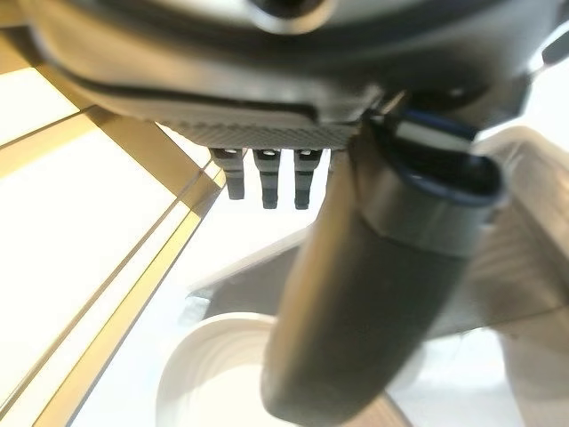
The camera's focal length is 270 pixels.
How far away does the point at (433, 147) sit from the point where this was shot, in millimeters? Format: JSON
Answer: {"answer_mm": 55}
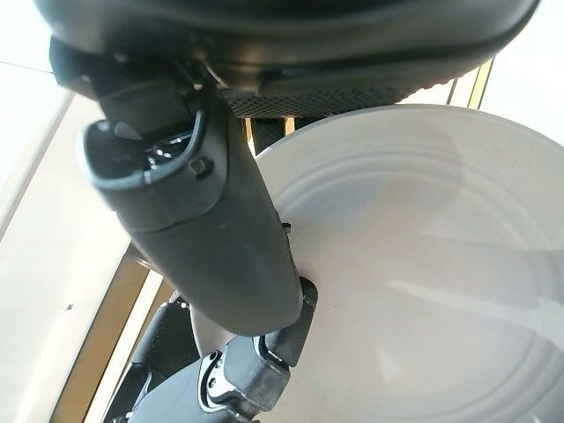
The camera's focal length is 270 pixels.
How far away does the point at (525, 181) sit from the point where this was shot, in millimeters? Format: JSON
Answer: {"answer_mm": 110}
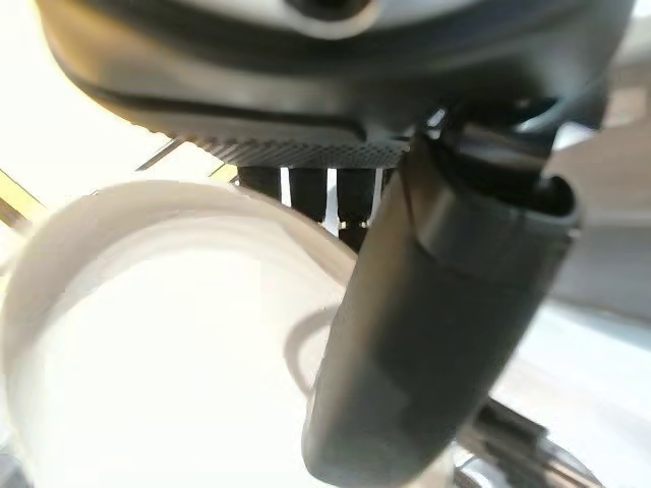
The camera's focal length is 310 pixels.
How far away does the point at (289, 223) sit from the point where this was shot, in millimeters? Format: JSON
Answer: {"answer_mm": 115}
